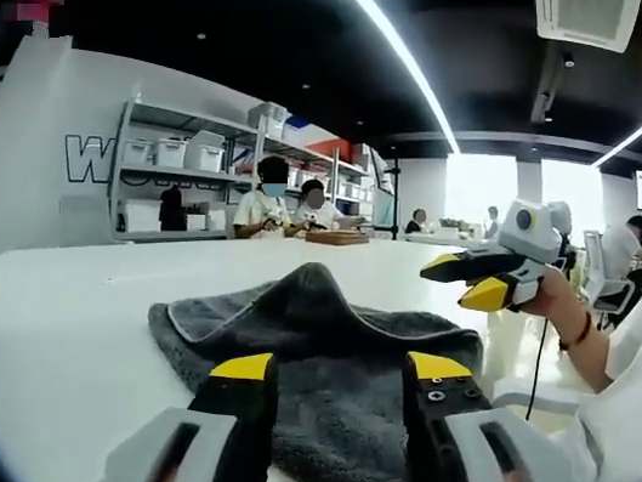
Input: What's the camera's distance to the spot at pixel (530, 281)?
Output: 0.196m.
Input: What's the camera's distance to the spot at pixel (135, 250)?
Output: 0.777m.
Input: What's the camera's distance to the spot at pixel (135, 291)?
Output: 0.368m.
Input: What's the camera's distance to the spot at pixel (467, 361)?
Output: 0.202m.
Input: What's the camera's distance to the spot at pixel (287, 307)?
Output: 0.252m.
